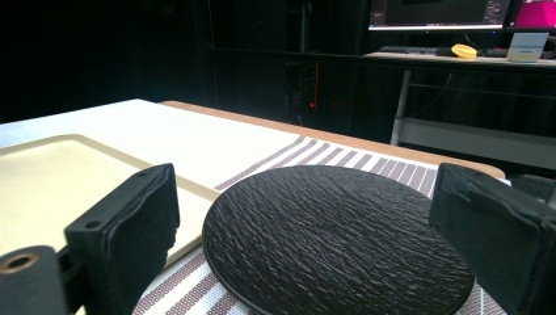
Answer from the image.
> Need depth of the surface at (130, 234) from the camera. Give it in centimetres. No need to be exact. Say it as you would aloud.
seven centimetres
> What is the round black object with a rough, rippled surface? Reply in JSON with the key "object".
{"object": "plate"}
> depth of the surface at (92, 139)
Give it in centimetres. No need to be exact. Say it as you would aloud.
forty-four centimetres
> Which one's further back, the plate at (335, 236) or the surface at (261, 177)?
the surface at (261, 177)
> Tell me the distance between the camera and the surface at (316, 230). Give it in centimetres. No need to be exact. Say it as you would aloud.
twenty-five centimetres
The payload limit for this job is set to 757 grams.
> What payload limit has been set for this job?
757 grams
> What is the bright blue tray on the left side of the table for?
The tray is cream, not blue.
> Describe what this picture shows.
Between two dark gripper fingers, a round black textured plate sits on a striped cloth on a table beside a cream tray, with a desk and a screen in the dark background.
